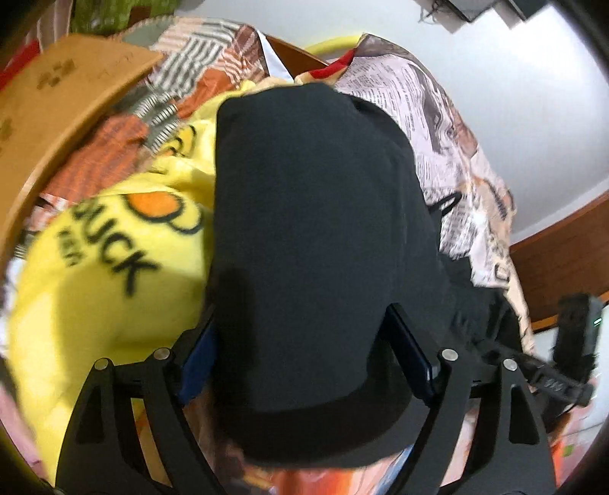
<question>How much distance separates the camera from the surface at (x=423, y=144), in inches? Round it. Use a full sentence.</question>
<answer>From where the picture was taken, the surface at (x=423, y=144) is about 10 in away.</answer>
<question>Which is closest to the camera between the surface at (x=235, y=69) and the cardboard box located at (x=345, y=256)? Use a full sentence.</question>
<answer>I'd need a view that shows the cardboard box, and this one doesn't.</answer>
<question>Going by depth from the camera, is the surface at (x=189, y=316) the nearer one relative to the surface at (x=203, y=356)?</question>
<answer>No.</answer>
